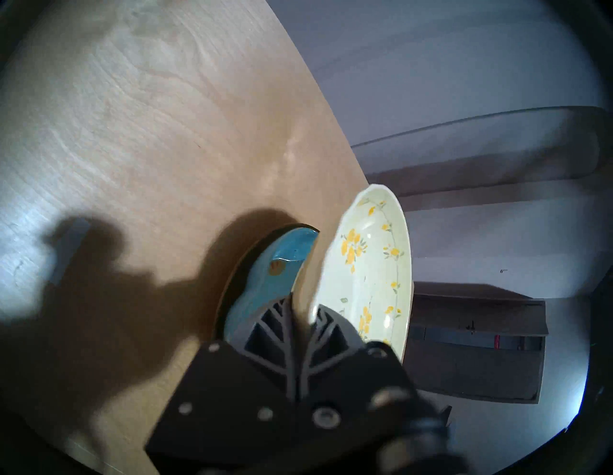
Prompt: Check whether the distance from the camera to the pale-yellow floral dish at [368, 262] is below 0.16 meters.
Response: Nope

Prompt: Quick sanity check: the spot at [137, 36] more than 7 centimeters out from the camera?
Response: Yep

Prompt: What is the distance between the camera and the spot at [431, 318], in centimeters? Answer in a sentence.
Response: Relative to the camera, the spot at [431, 318] sits at a depth of 356.6 centimeters.

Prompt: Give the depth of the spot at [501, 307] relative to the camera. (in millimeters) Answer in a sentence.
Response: The spot at [501, 307] has a depth from the camera of 3087 millimeters.

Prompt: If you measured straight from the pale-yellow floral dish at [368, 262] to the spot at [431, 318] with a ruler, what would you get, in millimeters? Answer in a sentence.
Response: A straight line from the pale-yellow floral dish at [368, 262] to the spot at [431, 318] would be 4122 millimeters long.

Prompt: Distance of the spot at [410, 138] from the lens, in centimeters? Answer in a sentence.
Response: The range from the camera to the spot at [410, 138] is 158.7 centimeters.

